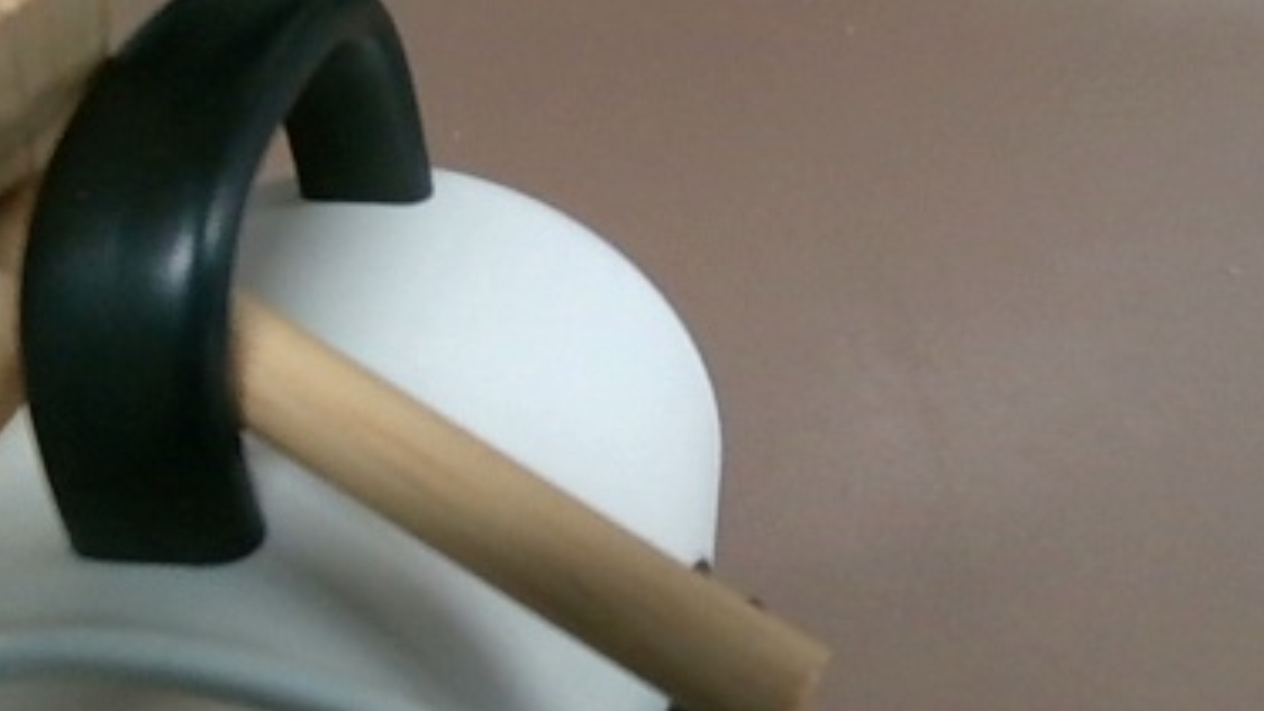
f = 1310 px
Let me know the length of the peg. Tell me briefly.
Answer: In real life, the peg is about 0.052 meters long.
